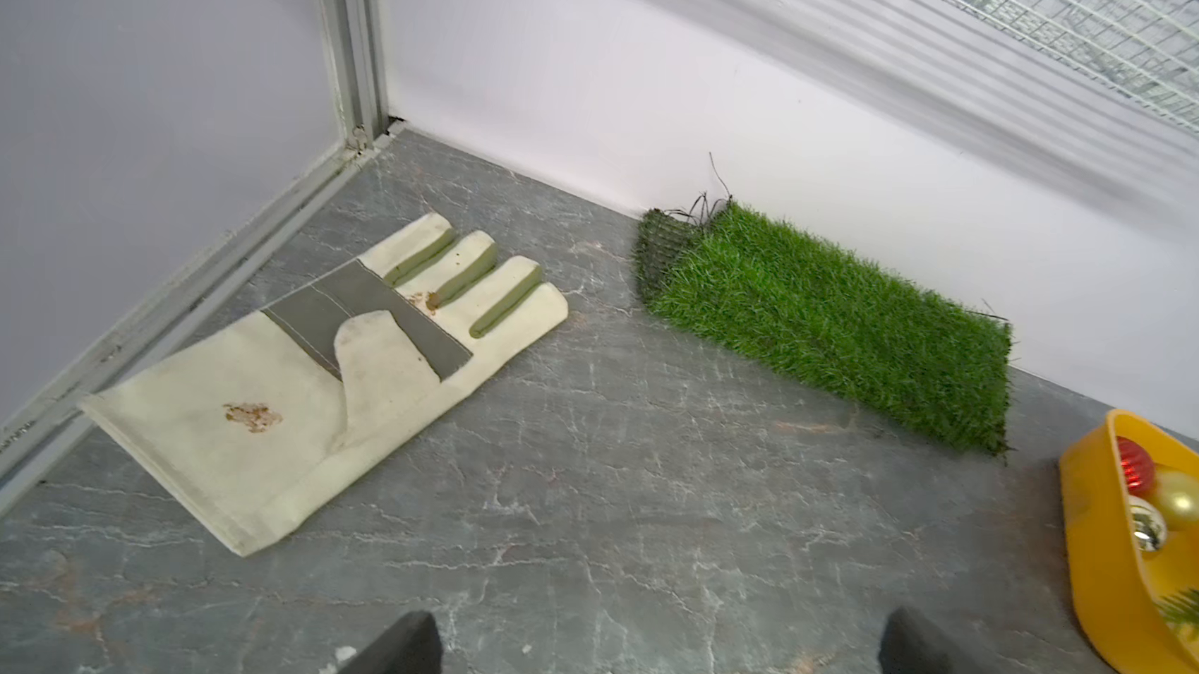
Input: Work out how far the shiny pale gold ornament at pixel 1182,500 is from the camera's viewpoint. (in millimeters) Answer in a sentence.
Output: In camera coordinates, the shiny pale gold ornament at pixel 1182,500 has a depth of 460 millimeters.
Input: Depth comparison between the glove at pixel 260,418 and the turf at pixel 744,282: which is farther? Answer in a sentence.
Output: Of the glove at pixel 260,418 and the turf at pixel 744,282, the camera is farther from the turf.
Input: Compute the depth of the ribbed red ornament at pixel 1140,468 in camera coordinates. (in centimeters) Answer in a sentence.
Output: Along the camera's viewing axis, the ribbed red ornament at pixel 1140,468 is 46.2 centimeters out.
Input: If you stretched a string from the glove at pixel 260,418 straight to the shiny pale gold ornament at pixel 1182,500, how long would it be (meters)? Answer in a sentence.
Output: As the crow flies, the glove at pixel 260,418 to the shiny pale gold ornament at pixel 1182,500 is 0.770 meters.
